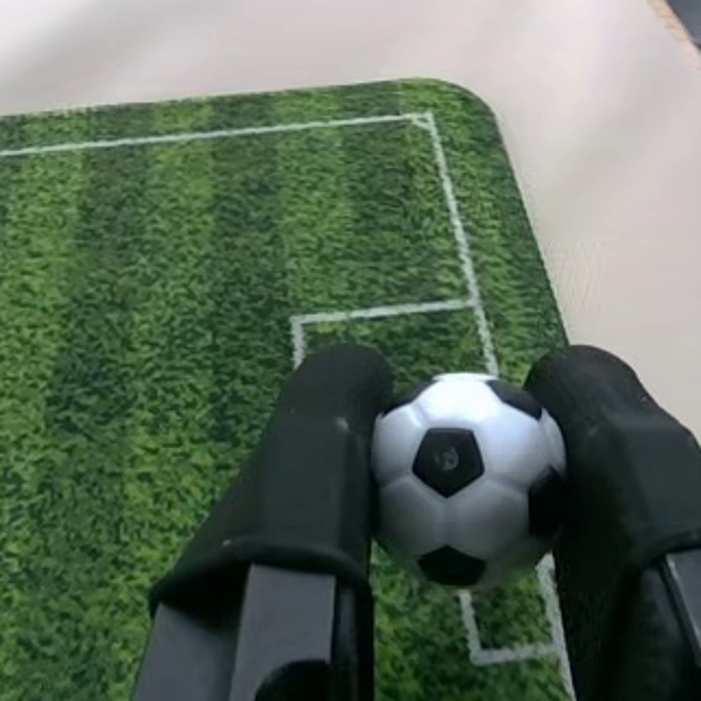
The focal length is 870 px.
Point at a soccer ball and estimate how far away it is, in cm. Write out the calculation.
Position in the image: (466, 450)
Edge pixels: (469, 374), (469, 586)
Apparent size = 586 − 374 = 212 px
True size ≈ 2.1 cm
Depth = focal length × true size / apparent size = 870 × 2.1 / 212 = 8.6 cm
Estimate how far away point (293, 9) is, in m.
0.208
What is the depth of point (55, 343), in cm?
14.4
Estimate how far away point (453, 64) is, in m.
0.189
